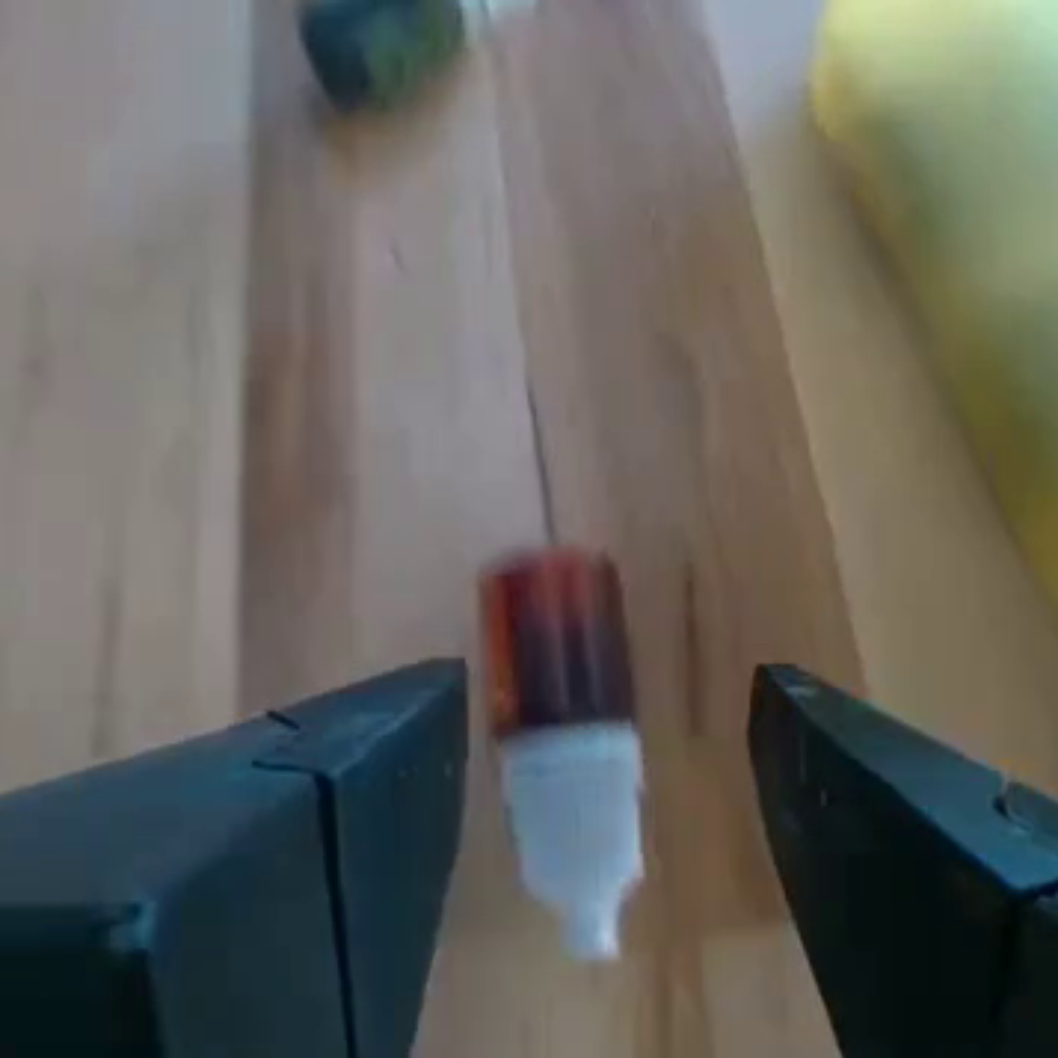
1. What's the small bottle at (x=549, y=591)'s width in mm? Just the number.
16
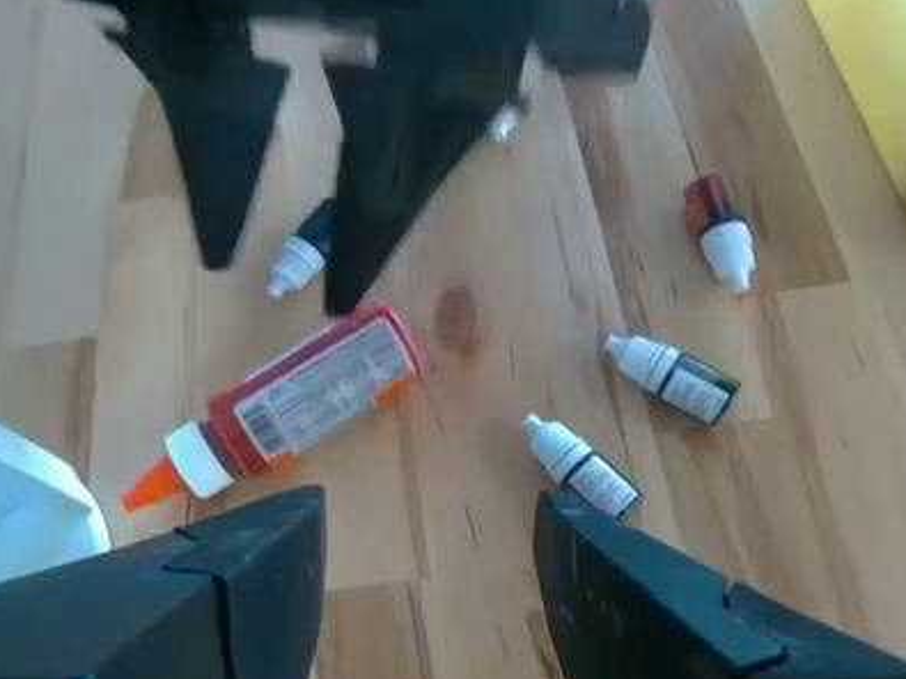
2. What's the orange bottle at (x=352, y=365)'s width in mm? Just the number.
35
